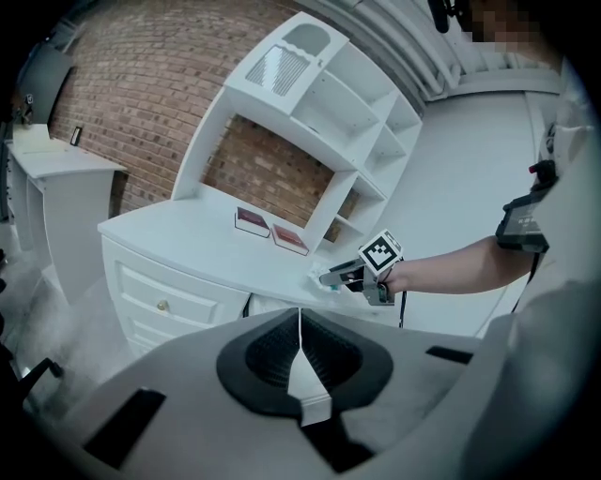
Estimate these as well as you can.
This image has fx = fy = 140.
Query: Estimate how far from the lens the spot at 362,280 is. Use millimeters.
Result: approx. 302 mm
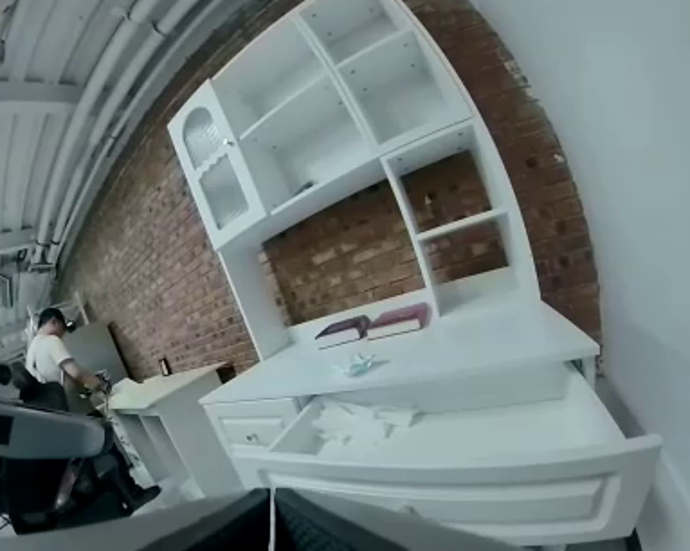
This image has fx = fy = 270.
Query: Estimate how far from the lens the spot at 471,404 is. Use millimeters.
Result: approx. 510 mm
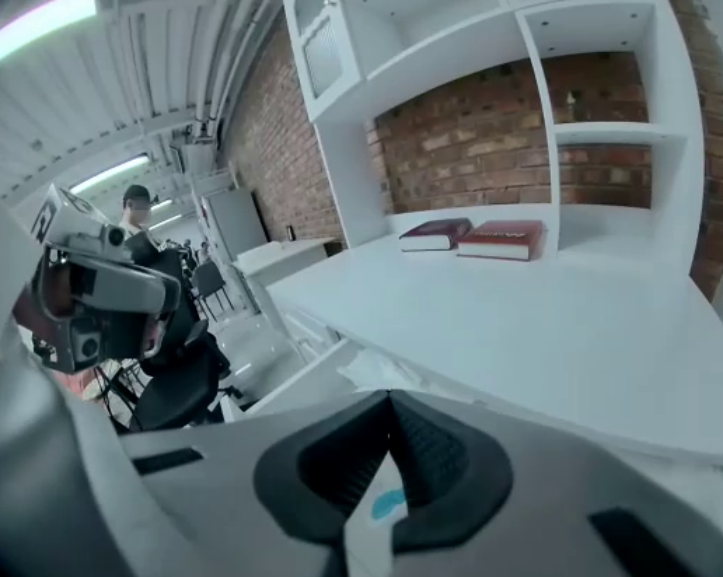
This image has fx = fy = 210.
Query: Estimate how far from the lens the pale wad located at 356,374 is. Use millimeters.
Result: approx. 353 mm
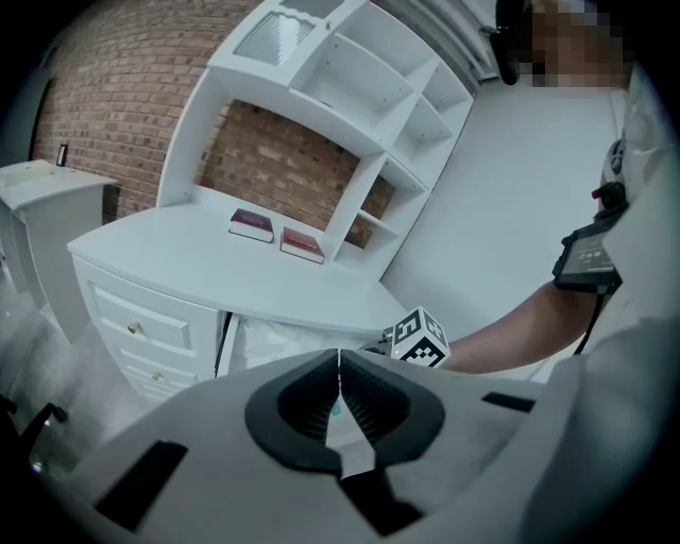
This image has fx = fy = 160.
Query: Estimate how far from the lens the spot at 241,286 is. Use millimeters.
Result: approx. 303 mm
